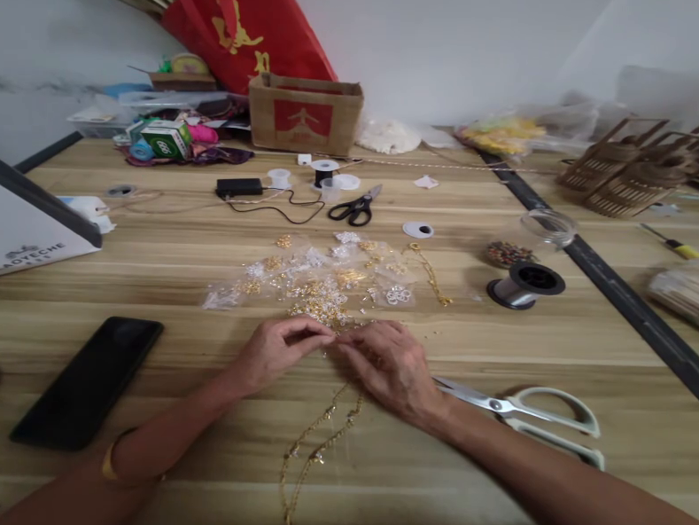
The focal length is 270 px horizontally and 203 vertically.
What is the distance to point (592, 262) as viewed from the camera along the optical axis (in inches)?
20.70

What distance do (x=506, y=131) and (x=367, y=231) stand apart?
626 millimetres

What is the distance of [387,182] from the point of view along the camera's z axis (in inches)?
25.54

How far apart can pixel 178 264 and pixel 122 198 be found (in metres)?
0.292

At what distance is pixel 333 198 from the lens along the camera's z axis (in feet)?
1.906

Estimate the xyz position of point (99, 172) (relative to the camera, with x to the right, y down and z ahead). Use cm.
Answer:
(-59.0, -28.1, 57.2)

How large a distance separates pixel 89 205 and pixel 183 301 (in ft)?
1.150

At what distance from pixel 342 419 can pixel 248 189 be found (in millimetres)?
517

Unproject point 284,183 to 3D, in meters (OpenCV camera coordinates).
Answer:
(-0.144, -0.230, 0.579)

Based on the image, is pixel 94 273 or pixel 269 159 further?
pixel 269 159

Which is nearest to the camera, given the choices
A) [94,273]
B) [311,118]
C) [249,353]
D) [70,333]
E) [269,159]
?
[249,353]

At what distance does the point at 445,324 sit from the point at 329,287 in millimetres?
174

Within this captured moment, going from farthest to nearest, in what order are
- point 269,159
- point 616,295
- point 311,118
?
point 269,159 → point 311,118 → point 616,295

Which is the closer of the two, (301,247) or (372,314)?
(372,314)

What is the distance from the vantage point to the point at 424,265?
1.557ft

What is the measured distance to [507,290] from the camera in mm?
441

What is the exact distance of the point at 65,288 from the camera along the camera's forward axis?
0.368 m

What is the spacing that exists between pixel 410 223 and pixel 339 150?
35.7 cm

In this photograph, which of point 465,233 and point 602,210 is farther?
point 602,210

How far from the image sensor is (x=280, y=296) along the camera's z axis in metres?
0.398

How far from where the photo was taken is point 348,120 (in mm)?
626

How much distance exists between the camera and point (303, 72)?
65.5 cm

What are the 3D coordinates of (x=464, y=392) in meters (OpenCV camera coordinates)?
(0.128, 0.193, 0.340)
